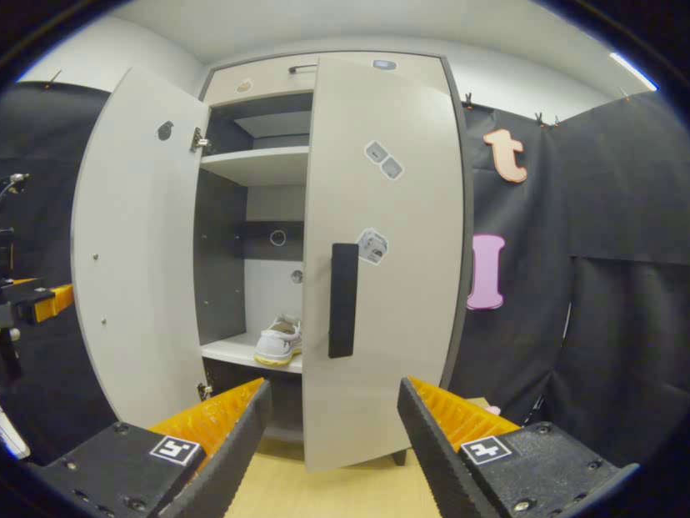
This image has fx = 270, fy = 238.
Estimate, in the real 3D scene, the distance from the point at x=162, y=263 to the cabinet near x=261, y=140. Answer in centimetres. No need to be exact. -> 52
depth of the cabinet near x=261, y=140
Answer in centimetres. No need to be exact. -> 69
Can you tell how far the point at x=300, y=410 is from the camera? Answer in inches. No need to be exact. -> 22
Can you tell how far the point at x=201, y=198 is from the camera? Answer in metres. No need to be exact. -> 0.48
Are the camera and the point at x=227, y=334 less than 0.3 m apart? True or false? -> false
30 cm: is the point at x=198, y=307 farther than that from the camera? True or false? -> true
